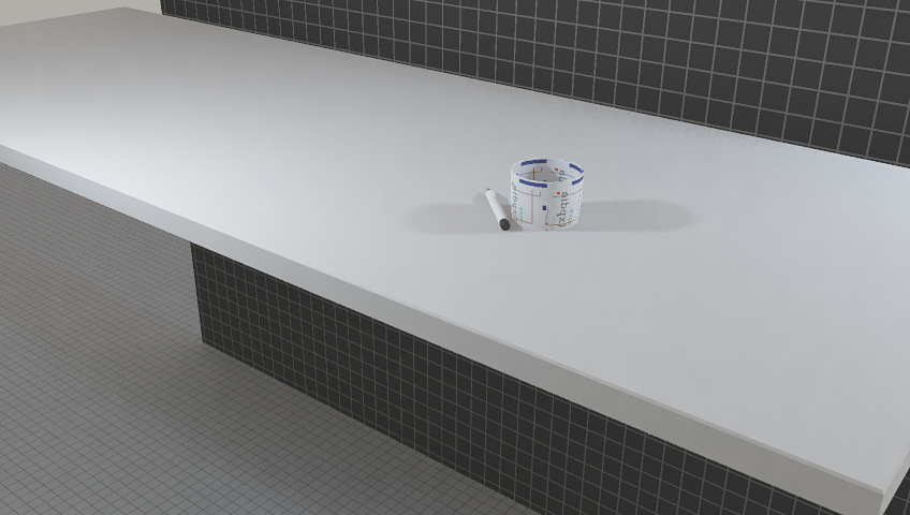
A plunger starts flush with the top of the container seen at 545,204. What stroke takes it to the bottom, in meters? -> 0.046
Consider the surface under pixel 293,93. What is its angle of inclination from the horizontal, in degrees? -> 0
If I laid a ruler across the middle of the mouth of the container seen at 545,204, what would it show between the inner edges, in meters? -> 0.072
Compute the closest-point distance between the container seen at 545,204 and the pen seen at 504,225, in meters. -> 0.007
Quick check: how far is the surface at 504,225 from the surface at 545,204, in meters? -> 0.047
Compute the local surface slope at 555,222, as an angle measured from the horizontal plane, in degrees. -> 85
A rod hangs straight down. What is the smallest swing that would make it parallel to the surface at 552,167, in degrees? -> 1
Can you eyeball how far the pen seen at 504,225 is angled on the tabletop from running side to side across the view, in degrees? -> 82
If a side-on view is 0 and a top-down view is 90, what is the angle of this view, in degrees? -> 25
